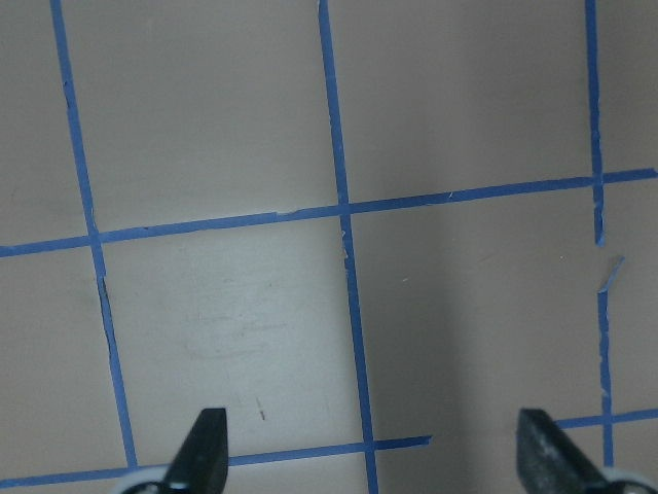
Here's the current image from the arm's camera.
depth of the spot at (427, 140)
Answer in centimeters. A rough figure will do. 45 cm
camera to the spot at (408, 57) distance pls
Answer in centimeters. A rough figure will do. 44 cm
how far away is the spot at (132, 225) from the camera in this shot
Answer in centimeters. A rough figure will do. 46 cm
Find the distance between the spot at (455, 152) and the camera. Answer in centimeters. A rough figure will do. 45 cm
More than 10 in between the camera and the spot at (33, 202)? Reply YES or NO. YES
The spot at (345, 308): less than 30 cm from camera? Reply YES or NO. NO
